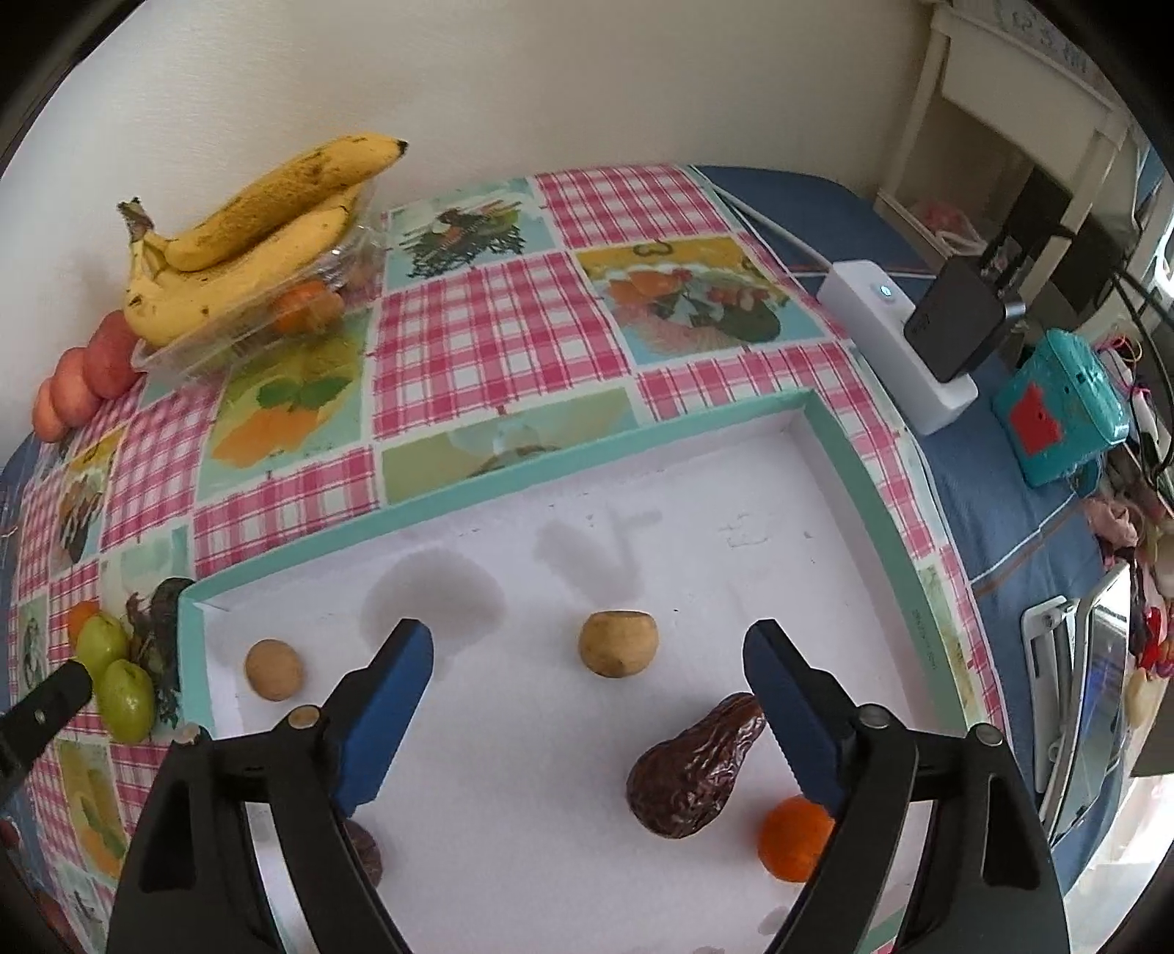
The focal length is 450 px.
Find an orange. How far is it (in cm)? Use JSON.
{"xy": [797, 829], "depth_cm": 10.6}
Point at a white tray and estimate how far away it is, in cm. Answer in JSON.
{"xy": [503, 826], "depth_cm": 13.0}
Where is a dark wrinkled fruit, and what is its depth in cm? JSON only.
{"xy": [682, 783], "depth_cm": 11.3}
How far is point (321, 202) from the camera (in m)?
0.192
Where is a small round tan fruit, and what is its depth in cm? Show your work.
Pixel: (617, 641)
Edge pixels: (578, 644), (658, 644)
Size in the image = 658 - 578 = 80 px
Physical size ≈ 2.6 cm
Distance from the camera = focal length × physical size / size in the image = 450 × 2.6 / 80 = 14.6 cm
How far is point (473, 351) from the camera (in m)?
0.209
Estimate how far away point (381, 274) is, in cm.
25.5
